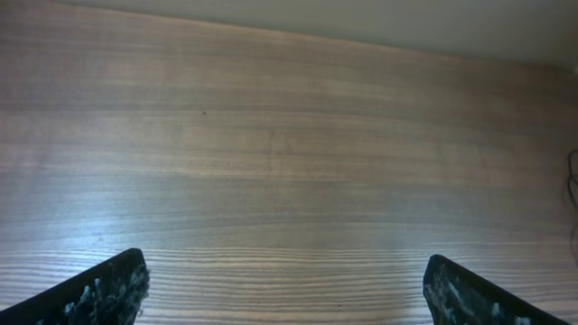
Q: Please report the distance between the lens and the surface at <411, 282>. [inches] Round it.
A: 20
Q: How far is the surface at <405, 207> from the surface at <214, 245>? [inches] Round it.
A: 14
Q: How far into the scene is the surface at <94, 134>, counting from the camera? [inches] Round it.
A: 19
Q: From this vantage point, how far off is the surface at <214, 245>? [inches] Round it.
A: 18
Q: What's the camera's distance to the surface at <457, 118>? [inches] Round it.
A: 27
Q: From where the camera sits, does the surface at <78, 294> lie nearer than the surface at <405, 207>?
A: Yep
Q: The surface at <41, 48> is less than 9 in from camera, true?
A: Nope
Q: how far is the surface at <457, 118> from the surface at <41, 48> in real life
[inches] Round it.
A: 35
